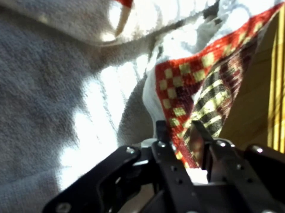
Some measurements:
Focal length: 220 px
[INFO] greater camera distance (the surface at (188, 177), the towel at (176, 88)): the towel at (176, 88)
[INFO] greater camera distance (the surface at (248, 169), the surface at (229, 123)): the surface at (229, 123)
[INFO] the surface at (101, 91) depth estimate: 6 inches
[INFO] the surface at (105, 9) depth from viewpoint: 6 inches
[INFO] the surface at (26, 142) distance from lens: 6 inches
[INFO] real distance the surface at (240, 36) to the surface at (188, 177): 4 inches
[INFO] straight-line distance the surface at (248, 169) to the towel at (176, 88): 3 inches
